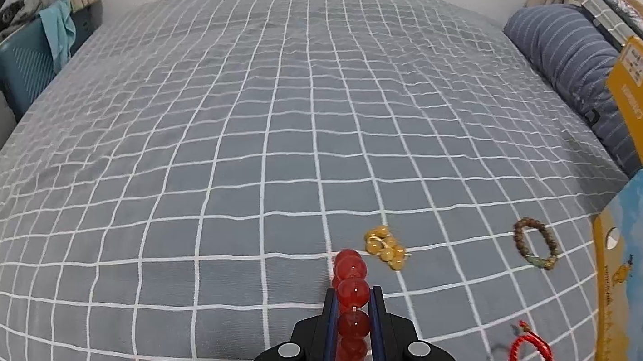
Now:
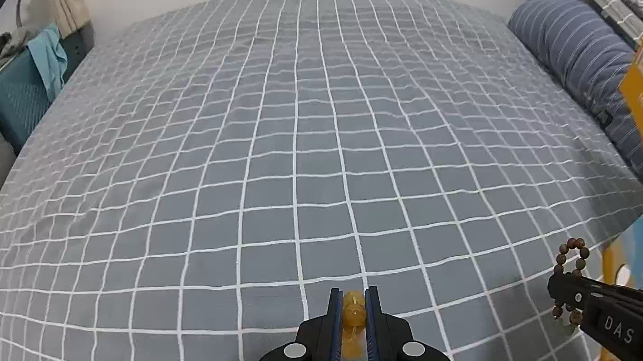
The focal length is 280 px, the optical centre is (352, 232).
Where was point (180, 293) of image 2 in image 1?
[199, 223]
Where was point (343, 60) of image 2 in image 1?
[351, 46]
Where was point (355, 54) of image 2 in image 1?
[362, 42]
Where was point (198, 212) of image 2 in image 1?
[219, 155]
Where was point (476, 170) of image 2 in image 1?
[475, 142]
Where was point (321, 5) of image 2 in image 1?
out of view
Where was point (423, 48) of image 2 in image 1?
[424, 43]
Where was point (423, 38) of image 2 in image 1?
[424, 35]
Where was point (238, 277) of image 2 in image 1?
[262, 208]
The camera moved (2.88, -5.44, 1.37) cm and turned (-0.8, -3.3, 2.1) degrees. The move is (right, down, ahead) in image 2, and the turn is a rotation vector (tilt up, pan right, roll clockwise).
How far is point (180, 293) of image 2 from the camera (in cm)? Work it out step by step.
Same point in image 1: (199, 223)
Lens distortion: too large to triangulate
Depth ≈ 18.7 cm
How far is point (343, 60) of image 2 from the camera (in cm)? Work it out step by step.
Same point in image 1: (351, 46)
Lens distortion: too large to triangulate
Depth ≈ 43.5 cm
